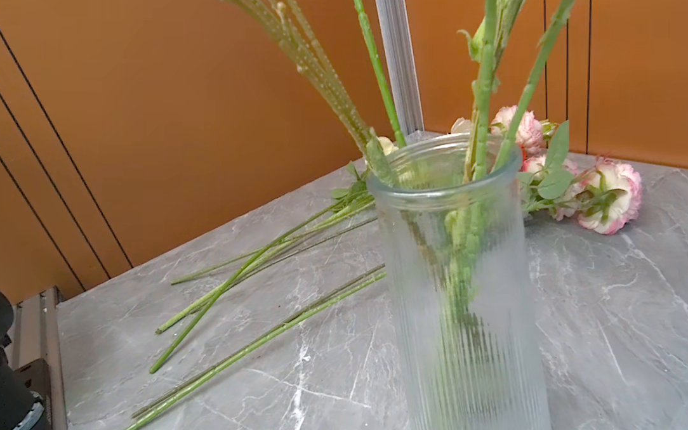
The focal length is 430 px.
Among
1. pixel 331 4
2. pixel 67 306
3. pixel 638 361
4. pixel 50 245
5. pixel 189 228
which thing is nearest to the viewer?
pixel 638 361

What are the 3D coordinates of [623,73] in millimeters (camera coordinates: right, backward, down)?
(397, -576, -188)

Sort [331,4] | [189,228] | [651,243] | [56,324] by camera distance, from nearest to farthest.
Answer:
1. [651,243]
2. [56,324]
3. [189,228]
4. [331,4]

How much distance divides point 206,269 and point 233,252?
4.3 cm

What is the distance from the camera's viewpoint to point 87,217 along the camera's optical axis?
0.715 m

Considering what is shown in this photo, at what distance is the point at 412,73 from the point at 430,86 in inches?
2.02

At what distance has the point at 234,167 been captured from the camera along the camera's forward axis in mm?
808

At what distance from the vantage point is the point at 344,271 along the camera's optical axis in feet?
1.698

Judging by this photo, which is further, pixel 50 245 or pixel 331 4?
pixel 331 4

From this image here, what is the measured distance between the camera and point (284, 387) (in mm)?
378

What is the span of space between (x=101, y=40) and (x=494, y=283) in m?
0.695

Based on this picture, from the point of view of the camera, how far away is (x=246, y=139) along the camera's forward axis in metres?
0.808

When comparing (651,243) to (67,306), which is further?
(67,306)

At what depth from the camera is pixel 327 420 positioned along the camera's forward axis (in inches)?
13.11

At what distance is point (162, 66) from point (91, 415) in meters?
0.495

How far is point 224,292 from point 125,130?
0.329m

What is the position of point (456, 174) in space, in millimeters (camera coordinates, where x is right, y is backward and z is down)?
(55, -202, -18)

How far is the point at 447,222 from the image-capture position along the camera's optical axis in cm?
16.5

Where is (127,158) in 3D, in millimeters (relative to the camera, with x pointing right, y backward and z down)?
(-334, -723, -80)

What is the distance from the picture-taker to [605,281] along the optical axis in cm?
37.7

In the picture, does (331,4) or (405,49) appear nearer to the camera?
(331,4)

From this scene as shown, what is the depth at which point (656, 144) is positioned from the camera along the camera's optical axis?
22.46 inches

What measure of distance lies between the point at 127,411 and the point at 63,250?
15.44 inches
